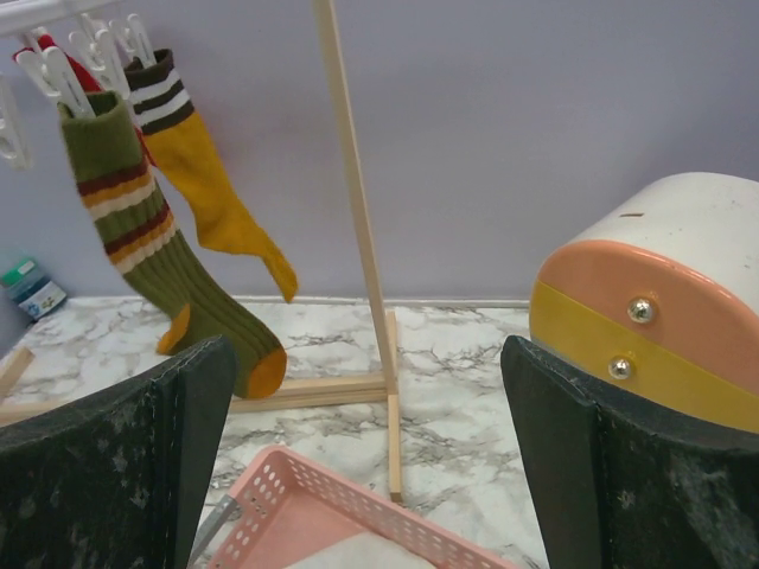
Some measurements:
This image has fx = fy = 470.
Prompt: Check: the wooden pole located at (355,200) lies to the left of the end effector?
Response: Yes.

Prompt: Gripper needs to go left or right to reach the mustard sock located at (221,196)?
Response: left

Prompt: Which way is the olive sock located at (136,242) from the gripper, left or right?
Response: left

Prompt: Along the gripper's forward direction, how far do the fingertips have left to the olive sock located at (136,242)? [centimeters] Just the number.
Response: 17.3

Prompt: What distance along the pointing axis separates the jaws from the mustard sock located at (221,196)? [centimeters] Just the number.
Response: 31.0

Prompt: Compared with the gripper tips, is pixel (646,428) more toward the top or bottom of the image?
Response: Bottom.

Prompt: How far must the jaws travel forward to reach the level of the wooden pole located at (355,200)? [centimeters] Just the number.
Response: 22.8

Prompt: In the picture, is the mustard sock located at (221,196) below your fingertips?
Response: No.

